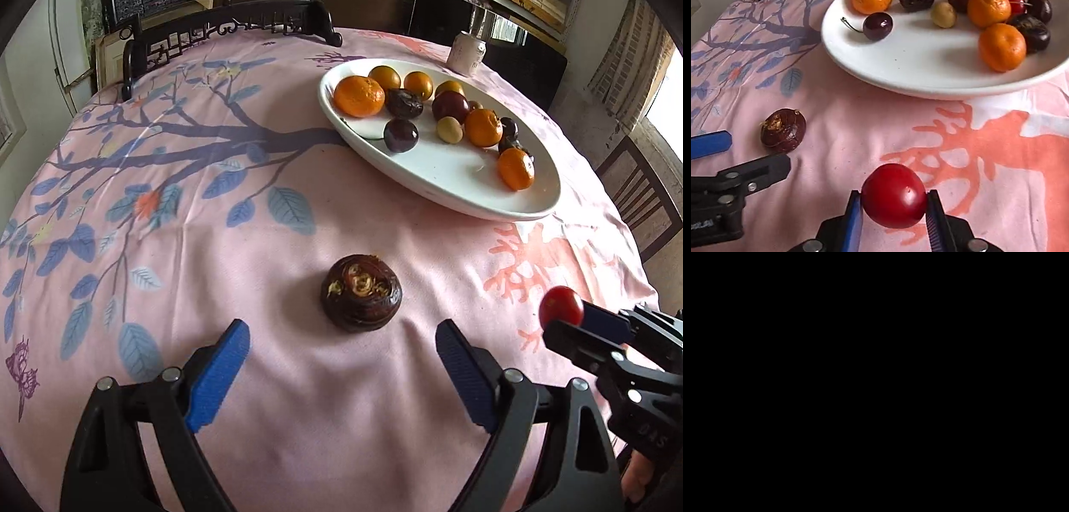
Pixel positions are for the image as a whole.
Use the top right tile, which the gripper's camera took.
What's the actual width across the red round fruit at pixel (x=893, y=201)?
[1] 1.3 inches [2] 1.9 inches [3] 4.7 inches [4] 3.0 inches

1

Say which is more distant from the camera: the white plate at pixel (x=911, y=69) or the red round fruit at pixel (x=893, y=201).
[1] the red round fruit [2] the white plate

2

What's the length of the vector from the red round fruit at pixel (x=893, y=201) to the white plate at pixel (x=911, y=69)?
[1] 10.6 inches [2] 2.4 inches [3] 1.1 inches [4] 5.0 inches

4

